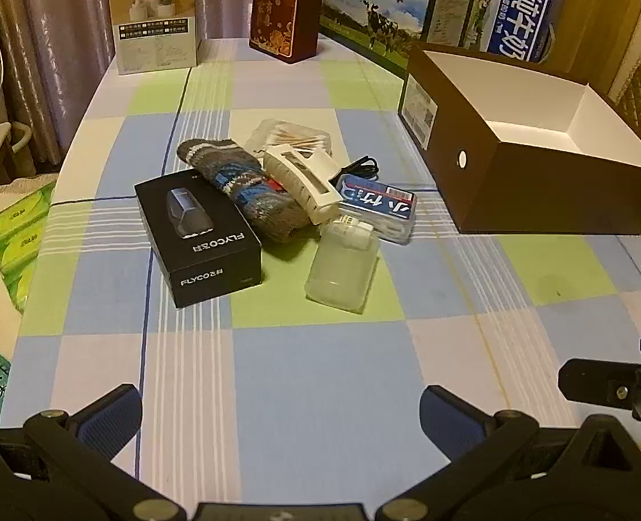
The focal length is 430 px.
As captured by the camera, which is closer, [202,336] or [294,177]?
[202,336]

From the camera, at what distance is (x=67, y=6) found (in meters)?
1.146

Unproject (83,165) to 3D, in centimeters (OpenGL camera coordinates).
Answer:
(-28.4, 12.1, -45.2)

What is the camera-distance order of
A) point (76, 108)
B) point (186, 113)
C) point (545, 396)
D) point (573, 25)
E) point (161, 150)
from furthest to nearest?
1. point (76, 108)
2. point (573, 25)
3. point (186, 113)
4. point (161, 150)
5. point (545, 396)

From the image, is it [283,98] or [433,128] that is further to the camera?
[283,98]

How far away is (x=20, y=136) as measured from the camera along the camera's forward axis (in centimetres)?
133.6

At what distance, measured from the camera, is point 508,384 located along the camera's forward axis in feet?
1.094

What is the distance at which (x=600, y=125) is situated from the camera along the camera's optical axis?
1.872 ft

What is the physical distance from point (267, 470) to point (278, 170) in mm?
268

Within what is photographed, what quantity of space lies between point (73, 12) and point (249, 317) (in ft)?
4.976

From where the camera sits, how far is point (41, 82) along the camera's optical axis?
1303 millimetres

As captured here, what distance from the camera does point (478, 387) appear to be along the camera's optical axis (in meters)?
0.329

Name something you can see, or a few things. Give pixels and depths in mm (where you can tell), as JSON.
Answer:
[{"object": "black FLYCO box", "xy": [201, 243], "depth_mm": 336}, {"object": "black cable", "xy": [364, 167]}, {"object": "striped knit sock", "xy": [244, 189], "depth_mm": 371}, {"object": "dark red box", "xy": [284, 12], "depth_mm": 609}, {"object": "blue-labelled clear case", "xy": [378, 206]}, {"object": "white carton", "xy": [156, 15], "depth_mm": 545}]

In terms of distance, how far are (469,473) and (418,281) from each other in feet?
1.104

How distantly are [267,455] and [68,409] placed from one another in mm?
157

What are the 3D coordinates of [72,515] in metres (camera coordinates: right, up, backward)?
(-0.038, -0.039, -0.049)

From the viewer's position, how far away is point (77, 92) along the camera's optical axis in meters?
1.423

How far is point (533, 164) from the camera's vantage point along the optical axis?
0.383m
